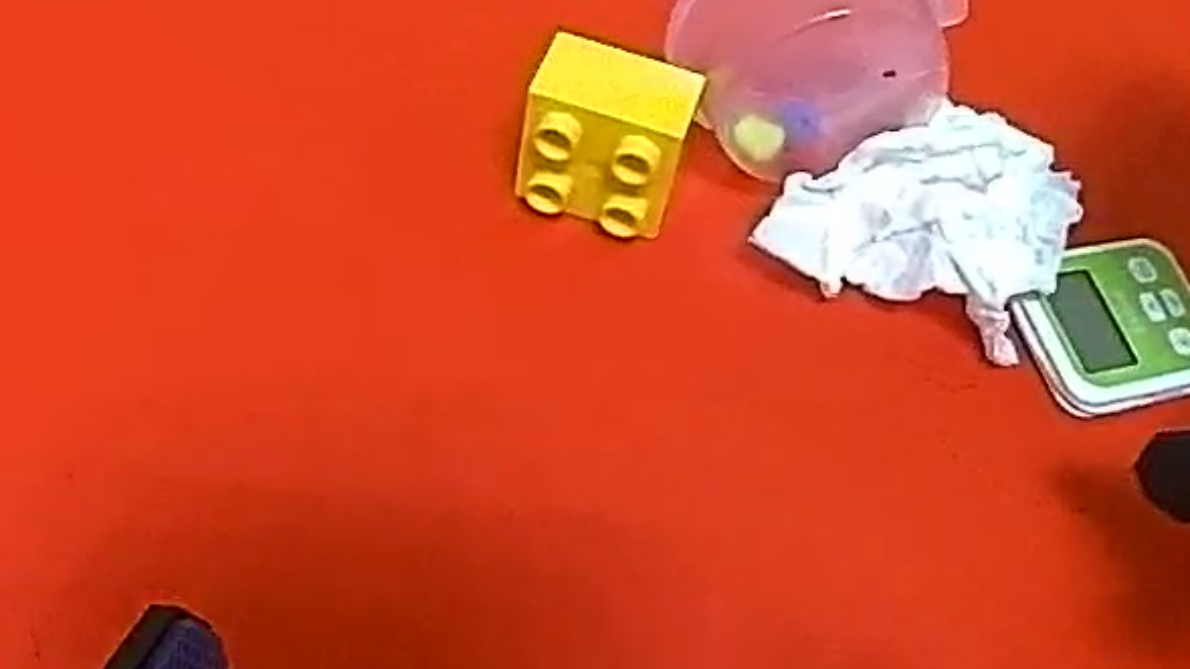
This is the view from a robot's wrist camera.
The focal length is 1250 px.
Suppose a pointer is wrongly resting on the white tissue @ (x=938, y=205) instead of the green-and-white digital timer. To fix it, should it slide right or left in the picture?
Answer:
right
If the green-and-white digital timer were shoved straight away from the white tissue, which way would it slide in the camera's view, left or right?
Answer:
right
